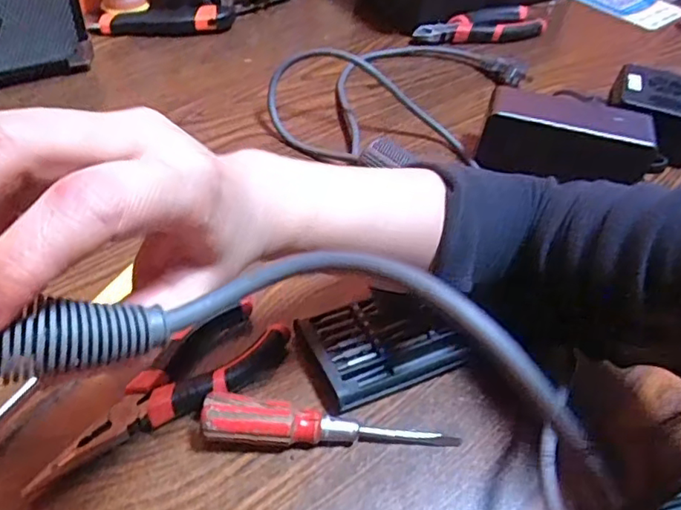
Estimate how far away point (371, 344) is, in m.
0.346
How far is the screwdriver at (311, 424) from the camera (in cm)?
31.8
